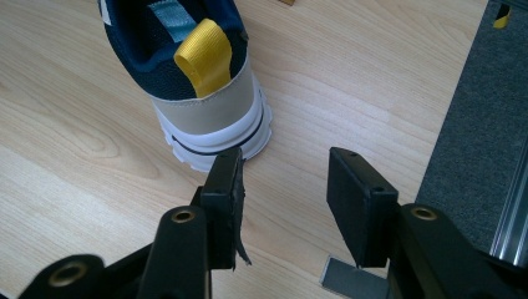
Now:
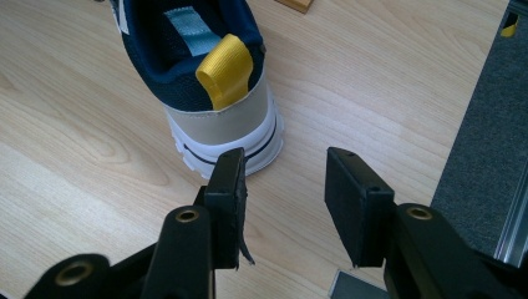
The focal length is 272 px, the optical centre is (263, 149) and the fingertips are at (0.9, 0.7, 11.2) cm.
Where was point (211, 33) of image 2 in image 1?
[194, 24]
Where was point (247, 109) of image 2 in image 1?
[231, 96]
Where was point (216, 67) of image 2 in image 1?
[193, 51]
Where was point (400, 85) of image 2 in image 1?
[387, 73]
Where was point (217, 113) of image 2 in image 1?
[200, 101]
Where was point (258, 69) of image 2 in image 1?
[240, 56]
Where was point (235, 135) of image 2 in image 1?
[222, 123]
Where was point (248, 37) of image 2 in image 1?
[227, 24]
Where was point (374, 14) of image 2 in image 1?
[360, 4]
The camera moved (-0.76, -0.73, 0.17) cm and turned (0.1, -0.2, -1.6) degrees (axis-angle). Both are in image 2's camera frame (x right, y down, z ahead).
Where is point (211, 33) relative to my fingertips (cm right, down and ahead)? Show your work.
In image 1: (194, 24)
Lens distortion: small
Without the rotation = (194, 24) rotated by (-0.1, 0.2, 1.6) degrees = (199, 23)
Disparity in x = 199 - 211 = -12 px
Pixels from centre = 199 - 263 = -64 px
Depth = (focal length * move right - pixels from centre * move ahead) / disparity = (272 * (-0.76) - (-64) * 0.17) / (-12) = (-206.72 - (-10.88)) / (-12) = -195.84 / (-12) = 16.3 cm
Right of the camera = (x - centre x) * depth / focal length = (211 - 263) * 16.3 / 272 = -3.1 cm
Down from the camera = (y - centre y) * depth / focal length = (33 - 149) * 16.3 / 272 = -7.0 cm
Offset = (right, down, depth) - fingertips = (-3.1, -7.0, 16.3) - (0.9, 0.7, 11.2) = (-4.0, -7.7, 5.1) cm
Is that point where the fingertips would close? no
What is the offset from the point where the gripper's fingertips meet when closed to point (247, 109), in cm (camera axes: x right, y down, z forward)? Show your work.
In image 1: (231, 96)
Lens distortion: small
Without the rotation = (231, 96) rotated by (-0.1, 0.2, 1.6) degrees = (233, 96)
Disparity in x = 233 - 247 = -14 px
Pixels from centre = 233 - 263 = -30 px
Depth = (focal length * move right - pixels from centre * move ahead) / disparity = (272 * (-0.76) - (-30) * 0.17) / (-14) = (-206.72 - (-5.1)) / (-14) = -201.62 / (-14) = 14.4 cm
Right of the camera = (x - centre x) * depth / focal length = (247 - 263) * 14.4 / 272 = -0.8 cm
Down from the camera = (y - centre y) * depth / focal length = (109 - 149) * 14.4 / 272 = -2.1 cm
Offset = (right, down, depth) - fingertips = (-0.8, -2.1, 14.4) - (0.9, 0.7, 11.2) = (-1.7, -2.8, 3.2) cm
Is that point where the fingertips would close? no
